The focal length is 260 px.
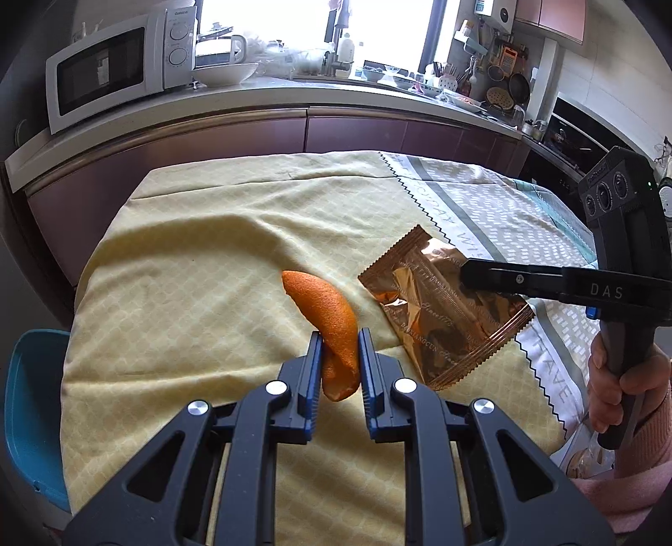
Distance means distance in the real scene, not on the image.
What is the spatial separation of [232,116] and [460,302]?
525 mm

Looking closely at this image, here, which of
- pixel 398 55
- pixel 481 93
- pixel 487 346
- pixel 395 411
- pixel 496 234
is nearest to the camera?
pixel 395 411

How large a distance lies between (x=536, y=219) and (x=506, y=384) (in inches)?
14.02

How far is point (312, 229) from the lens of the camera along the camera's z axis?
8.99 inches

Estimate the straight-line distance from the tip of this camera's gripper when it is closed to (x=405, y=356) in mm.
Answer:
56

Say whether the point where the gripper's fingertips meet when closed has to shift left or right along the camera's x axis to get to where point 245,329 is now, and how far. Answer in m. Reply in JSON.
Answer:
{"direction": "left", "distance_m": 0.059}

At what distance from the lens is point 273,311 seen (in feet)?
0.552

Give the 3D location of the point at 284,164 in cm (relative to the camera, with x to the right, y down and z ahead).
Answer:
(-7.3, -14.6, 32.6)

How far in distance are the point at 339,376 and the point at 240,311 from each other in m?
0.090

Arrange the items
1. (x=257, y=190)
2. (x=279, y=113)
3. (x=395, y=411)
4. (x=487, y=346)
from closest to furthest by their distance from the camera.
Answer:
1. (x=395, y=411)
2. (x=487, y=346)
3. (x=257, y=190)
4. (x=279, y=113)

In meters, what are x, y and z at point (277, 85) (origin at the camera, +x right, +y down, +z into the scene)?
(-0.137, -0.418, 0.461)

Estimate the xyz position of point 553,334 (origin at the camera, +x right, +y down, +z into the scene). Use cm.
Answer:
(21.9, 6.3, 19.1)

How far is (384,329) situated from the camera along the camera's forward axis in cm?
17.2

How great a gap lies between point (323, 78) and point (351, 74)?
180mm

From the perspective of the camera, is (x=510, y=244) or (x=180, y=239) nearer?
(x=180, y=239)

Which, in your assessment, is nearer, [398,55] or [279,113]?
[279,113]

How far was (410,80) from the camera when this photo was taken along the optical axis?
974 millimetres

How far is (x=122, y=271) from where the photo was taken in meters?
0.162

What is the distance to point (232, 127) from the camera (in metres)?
0.444

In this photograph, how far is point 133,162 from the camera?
36.1cm

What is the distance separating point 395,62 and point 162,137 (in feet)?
4.640

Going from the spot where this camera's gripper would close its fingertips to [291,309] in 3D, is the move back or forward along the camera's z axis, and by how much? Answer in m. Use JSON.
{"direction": "forward", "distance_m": 0.042}

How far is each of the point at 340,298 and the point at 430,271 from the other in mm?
76

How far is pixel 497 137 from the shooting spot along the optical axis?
99.3cm

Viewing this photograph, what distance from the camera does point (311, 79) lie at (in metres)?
0.836

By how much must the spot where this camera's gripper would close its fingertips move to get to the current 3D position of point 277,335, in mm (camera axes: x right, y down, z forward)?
(-38, 5, 24)
